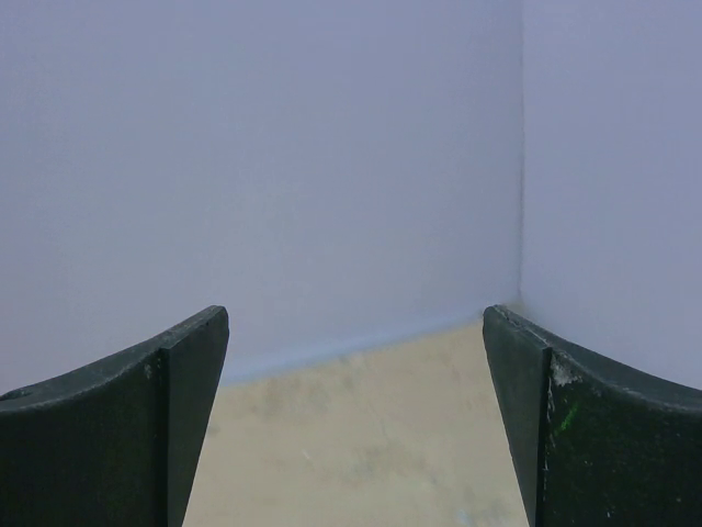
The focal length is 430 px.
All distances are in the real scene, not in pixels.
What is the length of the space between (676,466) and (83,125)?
53.3 centimetres

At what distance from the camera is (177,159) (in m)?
0.472

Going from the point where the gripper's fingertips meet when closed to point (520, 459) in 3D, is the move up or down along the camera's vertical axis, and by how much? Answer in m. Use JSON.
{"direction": "down", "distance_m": 0.036}

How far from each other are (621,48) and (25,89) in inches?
21.19

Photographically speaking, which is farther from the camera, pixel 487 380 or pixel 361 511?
pixel 487 380

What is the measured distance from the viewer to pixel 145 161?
46.8 cm

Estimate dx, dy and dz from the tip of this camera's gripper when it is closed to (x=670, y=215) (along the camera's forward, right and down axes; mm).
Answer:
(167, 234, -56)

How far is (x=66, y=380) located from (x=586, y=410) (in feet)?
0.337

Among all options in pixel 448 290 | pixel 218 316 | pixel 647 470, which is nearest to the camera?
pixel 647 470

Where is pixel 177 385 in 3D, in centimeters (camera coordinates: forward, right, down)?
(10.8, -4.6, 2.9)

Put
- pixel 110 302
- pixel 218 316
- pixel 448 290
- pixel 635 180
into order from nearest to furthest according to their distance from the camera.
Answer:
pixel 218 316
pixel 635 180
pixel 110 302
pixel 448 290

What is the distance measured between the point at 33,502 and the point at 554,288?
0.529 m

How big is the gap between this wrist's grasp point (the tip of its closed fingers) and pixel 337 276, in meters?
0.424

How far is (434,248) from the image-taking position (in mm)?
581

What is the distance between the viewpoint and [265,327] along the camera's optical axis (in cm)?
58.7

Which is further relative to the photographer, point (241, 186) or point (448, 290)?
point (448, 290)

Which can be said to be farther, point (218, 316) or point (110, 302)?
point (110, 302)

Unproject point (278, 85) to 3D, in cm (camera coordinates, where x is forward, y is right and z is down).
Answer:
(45.8, -8.6, -19.7)

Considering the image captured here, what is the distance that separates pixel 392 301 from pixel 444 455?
0.223m

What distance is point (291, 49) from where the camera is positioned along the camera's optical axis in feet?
1.460

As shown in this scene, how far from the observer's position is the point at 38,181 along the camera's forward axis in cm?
45.7

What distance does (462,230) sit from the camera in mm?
575

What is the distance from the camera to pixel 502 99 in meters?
0.505

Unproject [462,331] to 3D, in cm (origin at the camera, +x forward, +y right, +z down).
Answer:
(60.6, 14.6, 8.7)

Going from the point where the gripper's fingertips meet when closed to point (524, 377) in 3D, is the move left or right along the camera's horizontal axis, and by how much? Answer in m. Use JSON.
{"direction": "right", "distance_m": 0.045}

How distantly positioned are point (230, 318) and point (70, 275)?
194 millimetres

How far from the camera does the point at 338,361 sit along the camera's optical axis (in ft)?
1.959
